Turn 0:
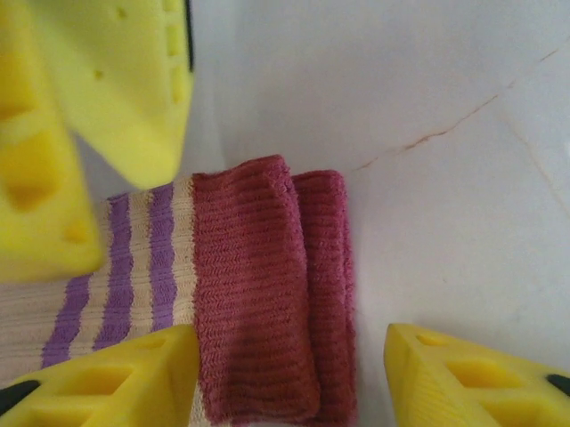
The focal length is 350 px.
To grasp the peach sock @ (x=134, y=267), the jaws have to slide left.
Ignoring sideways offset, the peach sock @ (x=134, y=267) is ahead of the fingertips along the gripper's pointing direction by 3.7 centimetres.
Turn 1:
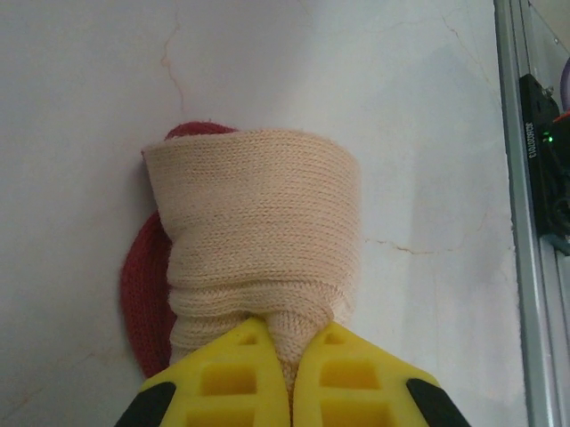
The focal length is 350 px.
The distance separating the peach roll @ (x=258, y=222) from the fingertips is 3.5 centimetres.
